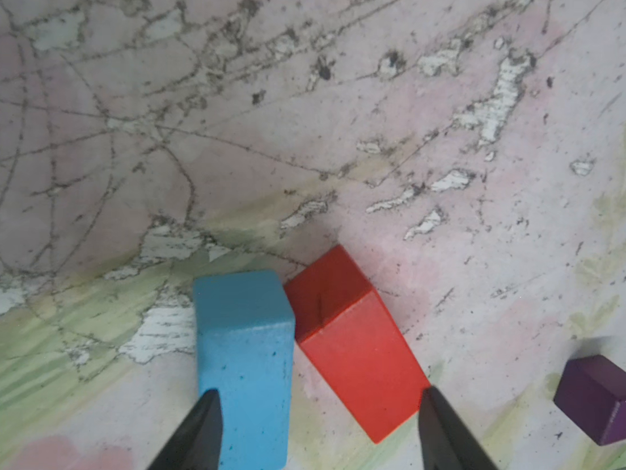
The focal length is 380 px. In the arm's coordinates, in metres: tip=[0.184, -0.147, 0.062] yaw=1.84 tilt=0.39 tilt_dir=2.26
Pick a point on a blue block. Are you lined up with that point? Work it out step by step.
Blue block: pixel (244, 309)
Spot straight below the gripper: (294, 349)
Offset right in the image ≈ -0.013 m
Offset up in the image ≈ 0.012 m
Image right, in the arm's axes = (cos(yaw), sin(yaw)) = (cos(1.84), sin(1.84)) = (-0.266, 0.964)
Image up, in the arm's axes = (-sin(yaw), cos(yaw)) = (-0.964, -0.266)
Move = offset right × image right + offset up × image up = -0.013 × (-0.266, 0.964) + 0.012 × (-0.964, -0.266) = (-0.008, -0.016) m
Target = tip + move = (0.184, -0.147) + (-0.008, -0.016) = (0.176, -0.163) m
Length of the move = √((-0.008)² + (-0.016)²) = 0.018 m
Lined up (within 0.02 m)? 0.018 < 0.02, so yes
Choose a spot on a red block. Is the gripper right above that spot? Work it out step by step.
Red block: pixel (349, 337)
Spot straight below the gripper: (294, 349)
Offset right in the image ≈ 0.018 m
Offset up in the image ≈ 0.000 m
Image right, in the arm's axes = (cos(yaw), sin(yaw)) = (cos(1.84), sin(1.84)) = (-0.266, 0.964)
Image up, in the arm's axes = (-sin(yaw), cos(yaw)) = (-0.964, -0.266)
Move = offset right × image right + offset up × image up = 0.018 × (-0.266, 0.964) + 0.000 × (-0.964, -0.266) = (-0.005, 0.017) m
Target = tip + move = (0.184, -0.147) + (-0.005, 0.017) = (0.179, -0.130) m
Length of the move = √((-0.005)² + 0.017²) = 0.018 m
Lined up (within 0.02 m)? 0.018 < 0.02, so yes
